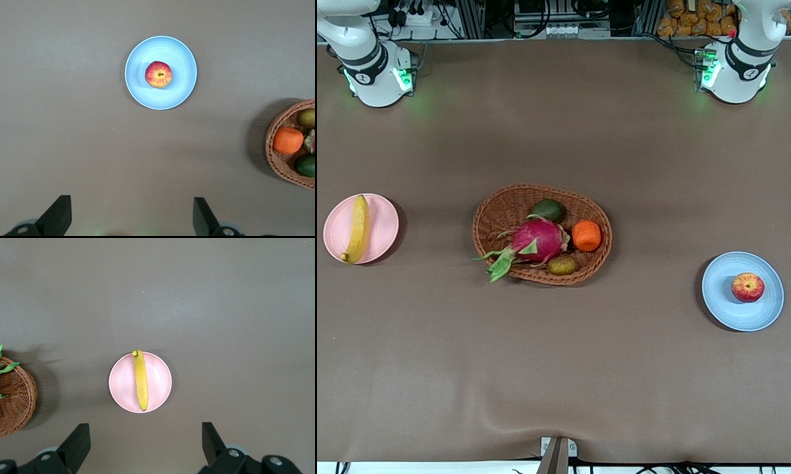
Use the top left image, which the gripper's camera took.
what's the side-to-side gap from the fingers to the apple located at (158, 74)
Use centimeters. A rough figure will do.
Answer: 4 cm to the right
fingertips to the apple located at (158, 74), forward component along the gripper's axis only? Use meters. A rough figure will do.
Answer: 0.39 m
